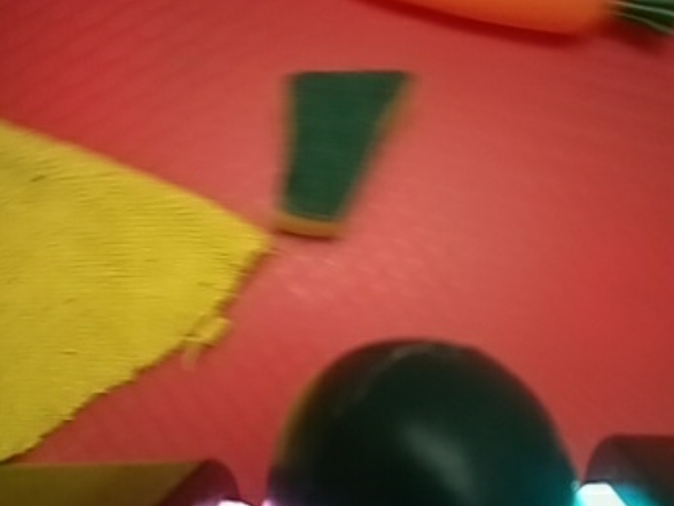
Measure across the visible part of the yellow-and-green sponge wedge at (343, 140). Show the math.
True size ≈ 5.4 cm
Endpoints: (338, 220), (348, 72)
Apparent size = √((348 − 338)² + (220 − 72)²) = 148 px
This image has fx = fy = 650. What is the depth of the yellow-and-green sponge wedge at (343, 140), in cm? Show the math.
Distance = focal length × true size ÷ apparent size = 650 × 5.4 ÷ 148 = 23.7 cm
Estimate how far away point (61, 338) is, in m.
0.217
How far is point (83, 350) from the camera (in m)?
0.217
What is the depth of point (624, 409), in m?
0.240
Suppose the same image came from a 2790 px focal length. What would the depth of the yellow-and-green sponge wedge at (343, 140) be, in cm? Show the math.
Distance = focal length × true size ÷ apparent size = 2790 × 5.4 ÷ 148 = 101.8 cm
